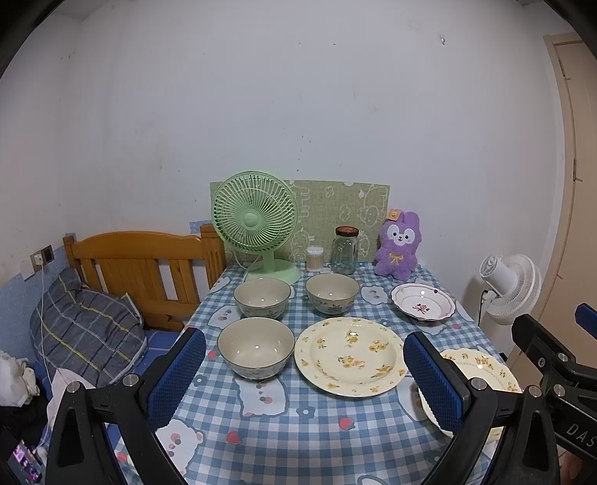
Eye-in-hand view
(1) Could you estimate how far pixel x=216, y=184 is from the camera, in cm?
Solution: 74.0 cm.
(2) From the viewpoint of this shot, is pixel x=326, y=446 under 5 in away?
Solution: No.
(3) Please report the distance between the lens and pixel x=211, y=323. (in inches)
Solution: 19.4 in.
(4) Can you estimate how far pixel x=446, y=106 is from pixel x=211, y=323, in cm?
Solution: 98.5 cm.
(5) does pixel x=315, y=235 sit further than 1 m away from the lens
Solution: No.
